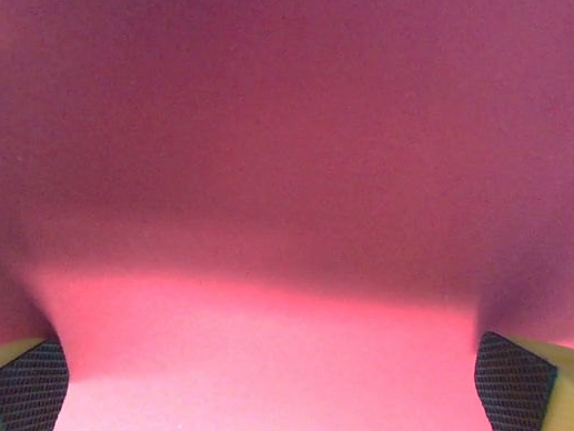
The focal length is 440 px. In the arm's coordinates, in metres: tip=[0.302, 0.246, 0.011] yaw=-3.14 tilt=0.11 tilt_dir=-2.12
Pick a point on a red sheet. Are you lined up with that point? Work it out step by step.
Red sheet: at (262, 148)
Where the gripper would land: (269, 349)
Error right in the image ≈ -0.002 m
Error up in the image ≈ 0.045 m
Image right, in the arm's axes = (cos(yaw), sin(yaw)) = (cos(-3.14), sin(-3.14)) = (-1.000, -0.002)
Image up, in the arm's axes = (-sin(yaw), cos(yaw)) = (0.002, -1.000)
Move = error right × image right + error up × image up = -0.002 × (-1.000, -0.002) + 0.045 × (0.002, -1.000) = (0.002, -0.045) m
New position = tip + move = (0.302, 0.246) + (0.002, -0.045) = (0.304, 0.201) m
Distance to move = √(0.002² + (-0.045)²) = 0.045 m
Lined up (within 0.02 m)? 0.045 ≥ 0.02, so no
